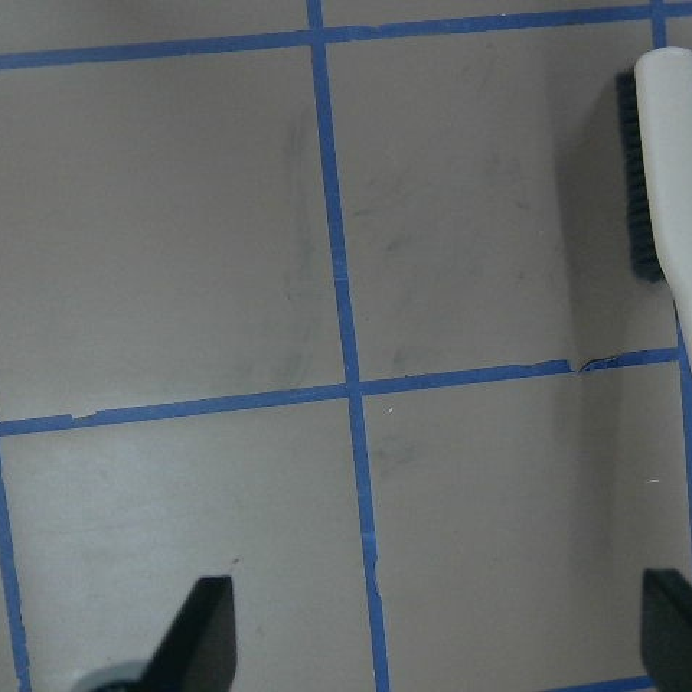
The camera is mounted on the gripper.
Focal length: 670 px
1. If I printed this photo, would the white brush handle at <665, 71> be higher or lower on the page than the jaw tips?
higher
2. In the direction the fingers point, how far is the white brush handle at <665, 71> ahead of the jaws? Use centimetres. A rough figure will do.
about 28 cm
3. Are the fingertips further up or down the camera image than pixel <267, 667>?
up
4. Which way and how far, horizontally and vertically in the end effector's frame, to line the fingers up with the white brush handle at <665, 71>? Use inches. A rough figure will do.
6 in right and 8 in up
